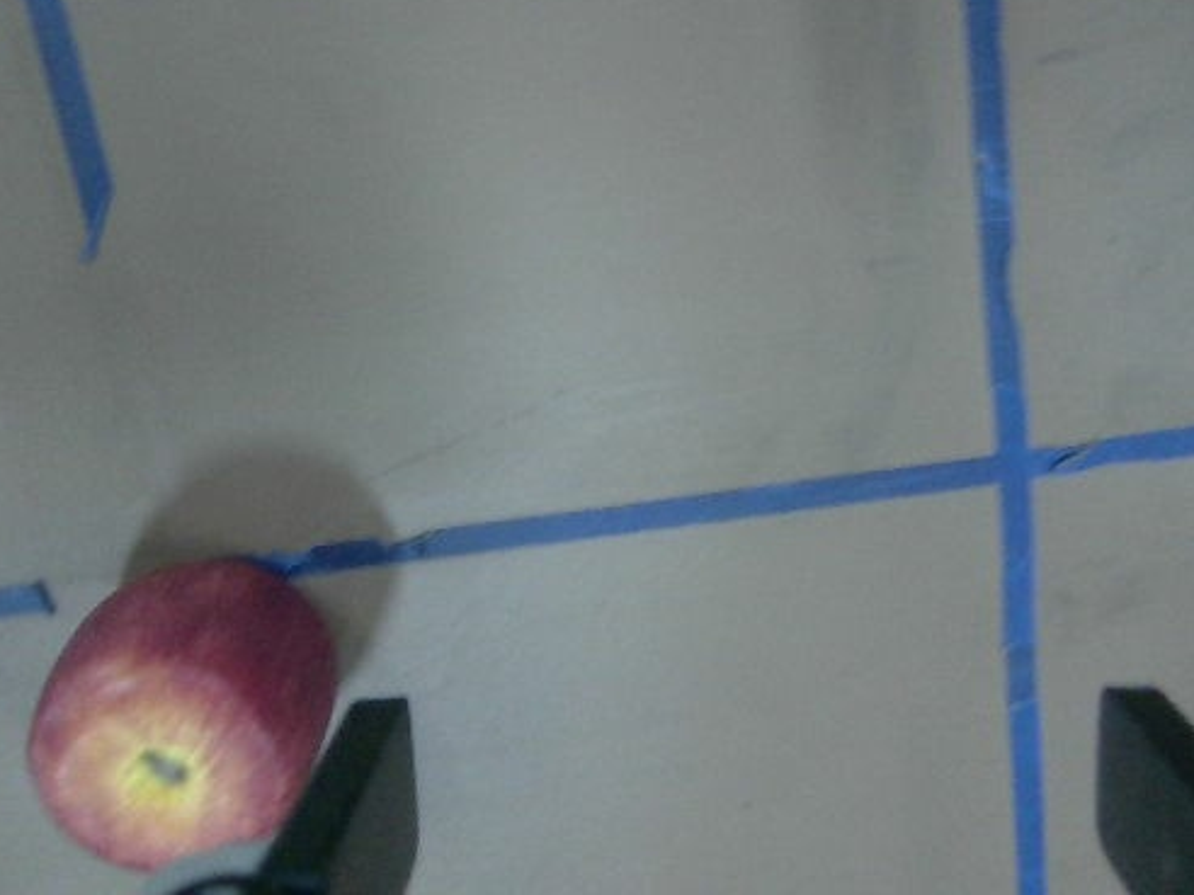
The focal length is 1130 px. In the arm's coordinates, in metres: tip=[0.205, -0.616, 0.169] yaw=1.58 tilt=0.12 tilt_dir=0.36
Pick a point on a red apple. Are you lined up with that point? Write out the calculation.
Red apple: at (183, 711)
Where the gripper would land: (686, 396)
Offset right in the image ≈ -0.130 m
Offset up in the image ≈ -0.061 m
Image right, in the arm's axes = (cos(yaw), sin(yaw)) = (cos(1.58), sin(1.58)) = (-0.009, 1.000)
Image up, in the arm's axes = (-sin(yaw), cos(yaw)) = (-1.000, -0.009)
Move = offset right × image right + offset up × image up = -0.130 × (-0.009, 1.000) + (-0.061) × (-1.000, -0.009) = (0.062, -0.129) m
Goal = tip + move = (0.205, -0.616) + (0.062, -0.129) = (0.267, -0.745) m
Distance to move = √(0.062² + (-0.129)²) = 0.143 m
Lined up (within 0.02 m)? 0.143 ≥ 0.02, so no
